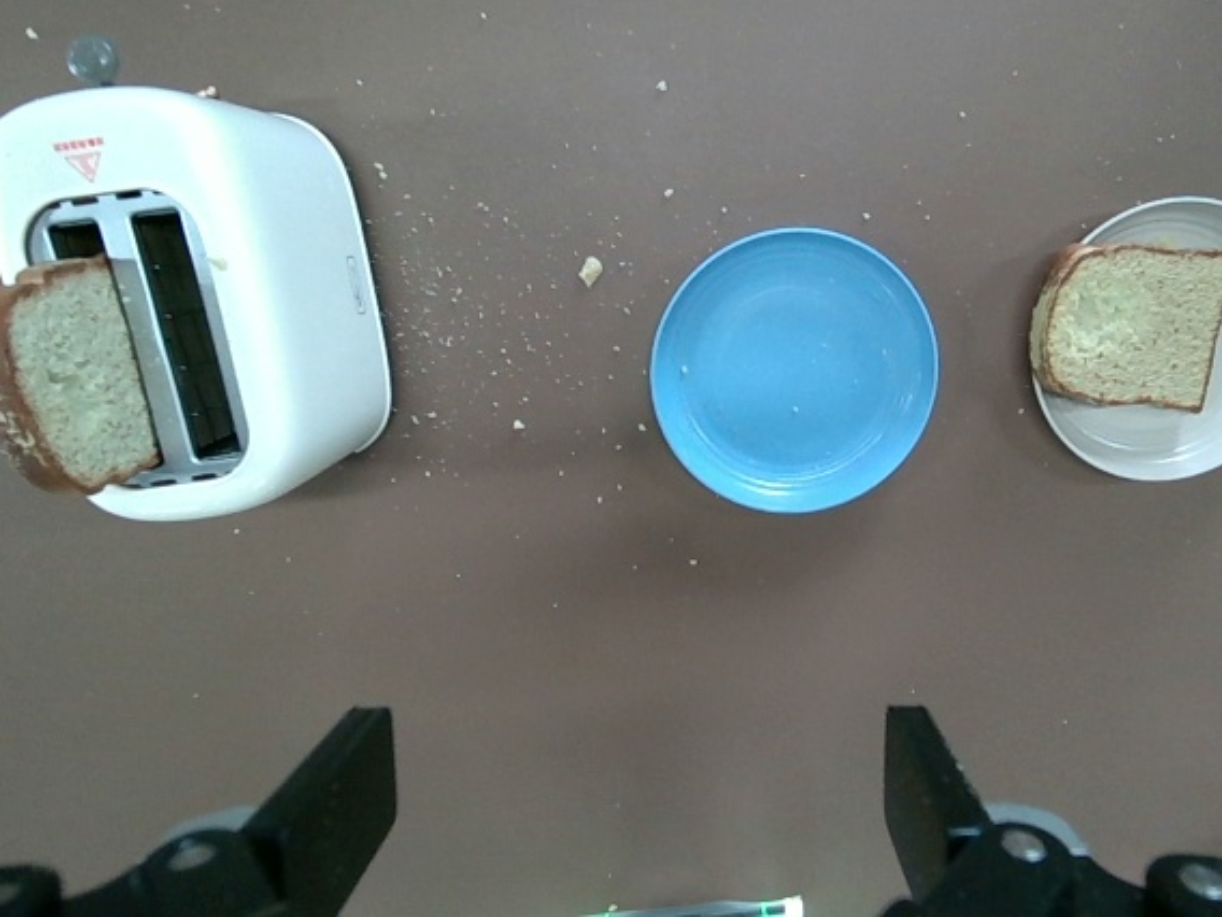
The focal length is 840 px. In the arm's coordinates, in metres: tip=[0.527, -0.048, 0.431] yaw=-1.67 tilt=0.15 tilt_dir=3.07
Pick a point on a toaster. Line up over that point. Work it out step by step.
Toaster: at (218, 205)
Spot straight below the gripper: (677, 356)
Error right in the image ~ -0.223 m
Error up in the image ~ 0.105 m
Image right, in the arm's axes = (cos(yaw), sin(yaw)) = (cos(-1.67), sin(-1.67)) = (-0.099, -0.995)
Image up, in the arm's axes = (-sin(yaw), cos(yaw)) = (0.995, -0.099)
Move = error right * image right + error up * image up = -0.223 * (-0.099, -0.995) + 0.105 * (0.995, -0.099) = (0.127, 0.211) m
New position = tip + move = (0.527, -0.048) + (0.127, 0.211) = (0.654, 0.163) m
Distance to move = sqrt(0.127**2 + 0.211**2) = 0.246 m
Lined up before moving (within 0.02 m)? 0.246 >= 0.02, so no
